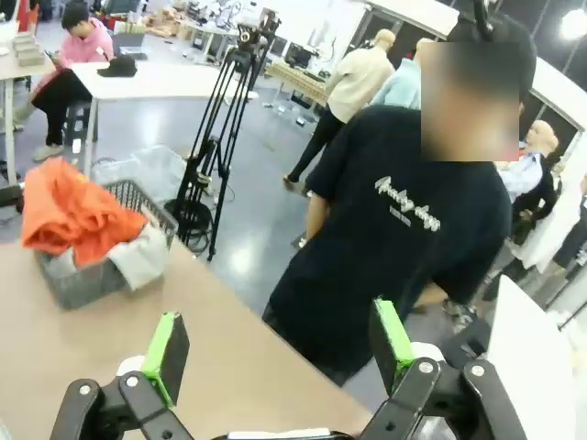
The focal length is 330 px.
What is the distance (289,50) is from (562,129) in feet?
16.874

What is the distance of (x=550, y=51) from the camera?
346.8 cm

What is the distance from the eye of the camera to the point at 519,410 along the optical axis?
31.77 inches

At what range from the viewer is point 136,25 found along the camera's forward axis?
426.2cm

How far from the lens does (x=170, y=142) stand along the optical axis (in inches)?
117.46

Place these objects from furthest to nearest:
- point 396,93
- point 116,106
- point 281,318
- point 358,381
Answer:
point 116,106 → point 358,381 → point 396,93 → point 281,318

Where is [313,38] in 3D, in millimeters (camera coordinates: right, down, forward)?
(391, -3631, 5599)

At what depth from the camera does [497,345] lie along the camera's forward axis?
1040 millimetres

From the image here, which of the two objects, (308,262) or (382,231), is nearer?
(382,231)

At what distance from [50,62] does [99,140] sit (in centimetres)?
122.2

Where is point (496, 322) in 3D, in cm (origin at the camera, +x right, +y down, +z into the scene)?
(84.2, 38.3, 116.0)

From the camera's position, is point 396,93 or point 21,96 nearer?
point 396,93

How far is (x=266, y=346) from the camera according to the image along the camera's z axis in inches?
27.40

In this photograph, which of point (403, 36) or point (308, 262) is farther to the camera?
point (403, 36)

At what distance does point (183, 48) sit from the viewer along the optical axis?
5579 mm

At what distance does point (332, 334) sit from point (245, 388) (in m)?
0.280

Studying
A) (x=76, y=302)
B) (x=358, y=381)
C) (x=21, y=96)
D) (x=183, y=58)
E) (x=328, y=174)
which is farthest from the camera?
(x=183, y=58)

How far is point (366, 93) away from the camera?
100.20 inches

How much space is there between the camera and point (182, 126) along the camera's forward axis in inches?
131.98

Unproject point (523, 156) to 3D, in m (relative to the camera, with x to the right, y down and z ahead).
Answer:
(1.470, -0.467, 1.732)

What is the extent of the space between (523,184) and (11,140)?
3141mm

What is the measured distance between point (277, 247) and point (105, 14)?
4876 millimetres

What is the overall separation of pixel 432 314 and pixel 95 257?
8.561ft
